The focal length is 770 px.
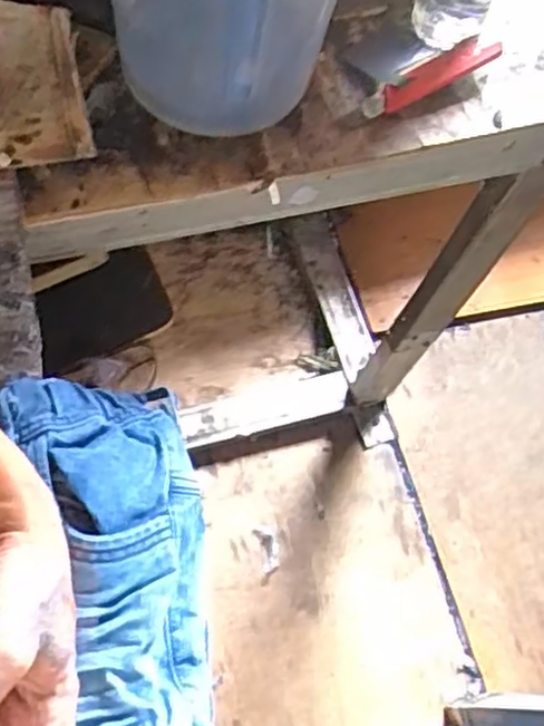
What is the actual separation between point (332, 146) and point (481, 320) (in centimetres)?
96.7

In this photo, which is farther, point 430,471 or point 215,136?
point 430,471

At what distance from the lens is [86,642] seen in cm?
42.4

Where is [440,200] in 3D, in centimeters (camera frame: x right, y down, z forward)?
(34.7, -33.7, 159.6)

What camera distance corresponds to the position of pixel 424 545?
1411 mm

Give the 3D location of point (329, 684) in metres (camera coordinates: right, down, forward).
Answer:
(0.090, 0.513, 1.282)

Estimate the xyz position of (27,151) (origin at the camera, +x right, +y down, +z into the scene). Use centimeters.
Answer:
(-18.0, -15.6, 54.4)

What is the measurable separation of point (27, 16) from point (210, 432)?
0.870 m

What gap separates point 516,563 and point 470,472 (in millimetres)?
172

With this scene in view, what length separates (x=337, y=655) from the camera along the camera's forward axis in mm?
1303

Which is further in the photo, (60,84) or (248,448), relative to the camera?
(248,448)

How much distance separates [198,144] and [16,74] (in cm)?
15.6

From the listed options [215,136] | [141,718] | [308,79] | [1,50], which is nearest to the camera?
[141,718]

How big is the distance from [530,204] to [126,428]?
57.0 cm

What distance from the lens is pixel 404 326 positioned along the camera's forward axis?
3.663 ft

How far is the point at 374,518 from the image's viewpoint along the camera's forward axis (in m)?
1.389

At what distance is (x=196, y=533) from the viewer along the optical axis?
19.62 inches

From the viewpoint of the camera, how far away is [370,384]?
52.58 inches

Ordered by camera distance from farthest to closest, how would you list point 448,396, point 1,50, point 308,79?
1. point 448,396
2. point 308,79
3. point 1,50

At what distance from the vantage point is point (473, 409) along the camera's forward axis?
4.937 feet

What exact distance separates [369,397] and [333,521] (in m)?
0.226

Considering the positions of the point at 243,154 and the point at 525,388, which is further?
the point at 525,388

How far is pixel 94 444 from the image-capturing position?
46.8 centimetres
